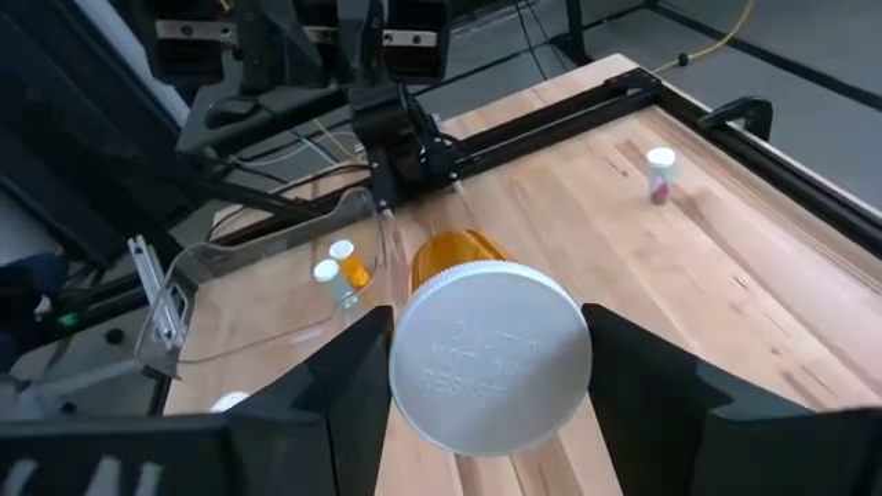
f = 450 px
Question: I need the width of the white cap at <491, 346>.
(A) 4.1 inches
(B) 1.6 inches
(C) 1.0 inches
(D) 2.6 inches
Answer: B

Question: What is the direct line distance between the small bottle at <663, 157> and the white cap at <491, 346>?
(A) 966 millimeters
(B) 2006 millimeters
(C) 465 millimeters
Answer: C

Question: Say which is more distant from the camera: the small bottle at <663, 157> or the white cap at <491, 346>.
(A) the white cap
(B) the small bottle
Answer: B

